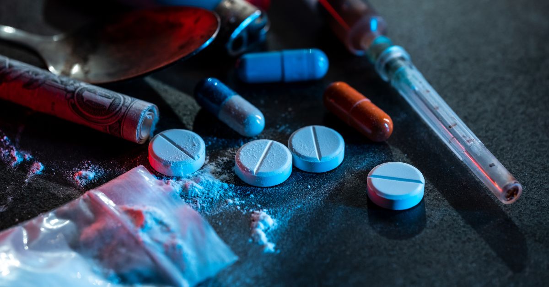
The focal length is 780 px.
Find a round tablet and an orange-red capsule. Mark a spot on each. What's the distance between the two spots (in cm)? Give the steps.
Round tablet: at (263, 163), depth ≈ 15.6 cm
Orange-red capsule: at (357, 111), depth ≈ 16.5 cm
Gap across the image ≈ 2.3 cm
Depth gap = 16.5 - 15.6 = 0.9 cm
Distance = sqrt(gap across the image^2 + depth gap^2) = sqrt(2.3^2 + 0.9^2) = 2.5 cm
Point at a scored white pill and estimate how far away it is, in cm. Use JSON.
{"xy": [395, 185], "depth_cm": 15.0}
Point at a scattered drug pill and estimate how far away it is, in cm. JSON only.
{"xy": [282, 66], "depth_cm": 17.9}
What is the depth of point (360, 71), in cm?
18.9
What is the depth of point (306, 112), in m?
0.176
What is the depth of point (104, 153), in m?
0.164
